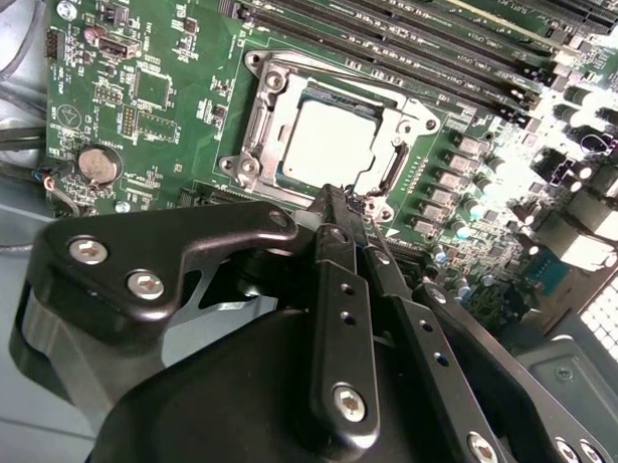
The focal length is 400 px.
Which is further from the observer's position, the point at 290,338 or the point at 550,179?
the point at 550,179

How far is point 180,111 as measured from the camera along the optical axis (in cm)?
20.3

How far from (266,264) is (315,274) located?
16mm

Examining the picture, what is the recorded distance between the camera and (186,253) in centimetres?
8.4

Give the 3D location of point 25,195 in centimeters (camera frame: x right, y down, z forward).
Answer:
(-17.1, -2.2, 23.6)

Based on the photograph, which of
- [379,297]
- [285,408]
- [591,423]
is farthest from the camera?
[591,423]

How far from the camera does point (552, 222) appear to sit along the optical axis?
0.227 meters

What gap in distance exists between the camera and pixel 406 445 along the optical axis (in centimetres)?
6.8

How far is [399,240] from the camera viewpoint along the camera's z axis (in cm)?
24.1

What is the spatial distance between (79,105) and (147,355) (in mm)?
181

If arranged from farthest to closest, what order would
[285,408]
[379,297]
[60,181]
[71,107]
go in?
[60,181], [71,107], [379,297], [285,408]

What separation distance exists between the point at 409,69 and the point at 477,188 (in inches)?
3.07

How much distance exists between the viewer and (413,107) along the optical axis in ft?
0.654

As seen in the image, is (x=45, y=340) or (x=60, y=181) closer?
(x=45, y=340)

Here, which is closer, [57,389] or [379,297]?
[57,389]

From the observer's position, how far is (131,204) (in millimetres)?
220

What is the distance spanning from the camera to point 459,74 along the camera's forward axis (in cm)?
19.0

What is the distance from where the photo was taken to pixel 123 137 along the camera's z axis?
0.210 metres

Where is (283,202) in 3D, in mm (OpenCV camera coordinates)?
(-14, -17, 228)

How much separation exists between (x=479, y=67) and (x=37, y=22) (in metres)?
0.218

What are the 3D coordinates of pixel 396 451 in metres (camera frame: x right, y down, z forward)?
(0.015, 0.037, 0.067)

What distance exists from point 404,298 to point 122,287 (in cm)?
6.7

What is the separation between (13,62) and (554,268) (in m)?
0.325
